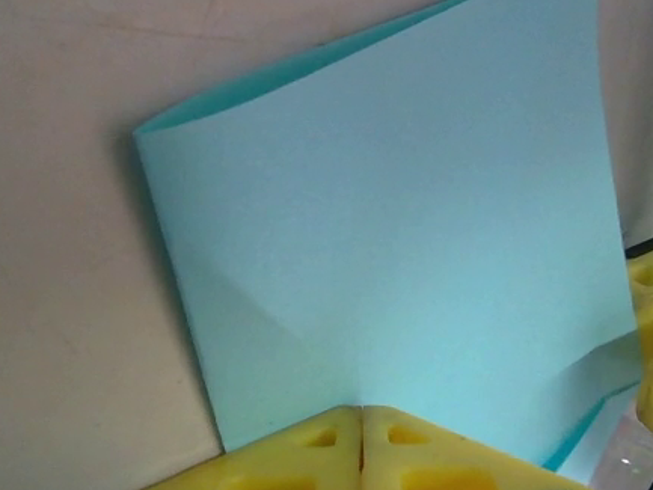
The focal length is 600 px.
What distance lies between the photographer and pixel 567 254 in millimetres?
119

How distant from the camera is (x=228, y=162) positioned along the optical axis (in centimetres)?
6.3

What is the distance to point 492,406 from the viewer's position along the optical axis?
0.385 ft

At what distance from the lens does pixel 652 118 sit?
0.176 meters

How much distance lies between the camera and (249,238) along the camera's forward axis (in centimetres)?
6.9

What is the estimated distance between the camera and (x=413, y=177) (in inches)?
3.39

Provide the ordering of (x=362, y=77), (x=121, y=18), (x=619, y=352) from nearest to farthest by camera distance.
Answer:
(x=121, y=18)
(x=362, y=77)
(x=619, y=352)

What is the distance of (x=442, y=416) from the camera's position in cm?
10.9

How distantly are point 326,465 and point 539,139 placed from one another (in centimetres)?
6.8

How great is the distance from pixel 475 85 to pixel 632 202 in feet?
0.397

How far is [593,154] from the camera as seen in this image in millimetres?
117

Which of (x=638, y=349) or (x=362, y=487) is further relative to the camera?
(x=638, y=349)

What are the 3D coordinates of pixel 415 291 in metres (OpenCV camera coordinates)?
(0.014, 0.007, 0.094)

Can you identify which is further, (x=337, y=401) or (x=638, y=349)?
(x=638, y=349)

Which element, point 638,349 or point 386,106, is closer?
point 386,106

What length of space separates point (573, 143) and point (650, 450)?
1.087 ft

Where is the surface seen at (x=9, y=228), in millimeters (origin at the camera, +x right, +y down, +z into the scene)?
(-27, -1, 51)

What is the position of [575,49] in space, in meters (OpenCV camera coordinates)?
(0.046, -0.036, 0.106)

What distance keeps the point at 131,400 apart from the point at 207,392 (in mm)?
10

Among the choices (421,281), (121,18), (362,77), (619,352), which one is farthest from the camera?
(619,352)

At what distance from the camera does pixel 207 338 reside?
6.9 cm

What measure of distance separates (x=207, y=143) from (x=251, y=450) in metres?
0.041

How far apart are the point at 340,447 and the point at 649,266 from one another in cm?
11.3
